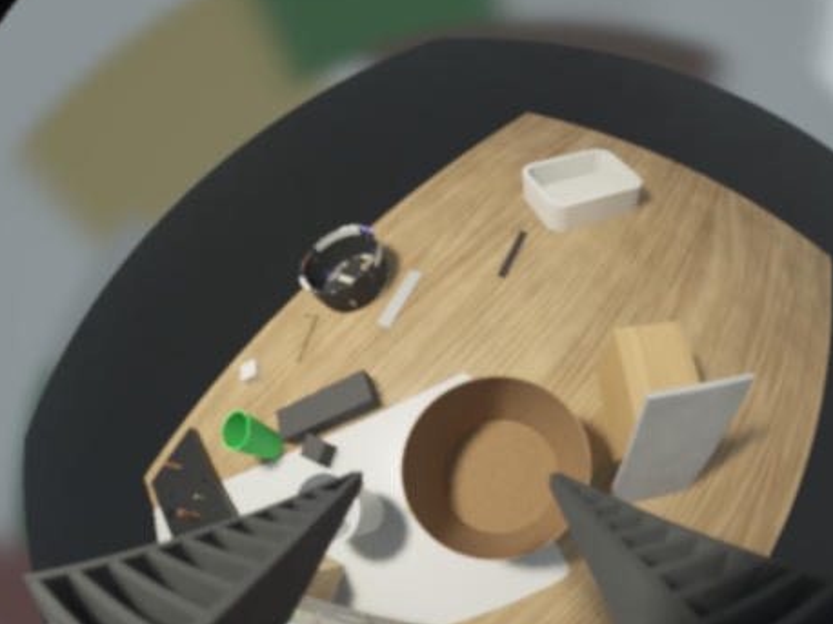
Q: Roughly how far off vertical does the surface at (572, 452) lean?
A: 9°
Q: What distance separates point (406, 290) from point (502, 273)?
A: 127 mm
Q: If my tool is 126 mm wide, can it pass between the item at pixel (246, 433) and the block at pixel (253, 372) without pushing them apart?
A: no
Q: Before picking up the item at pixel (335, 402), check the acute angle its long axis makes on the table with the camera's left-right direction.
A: 20°
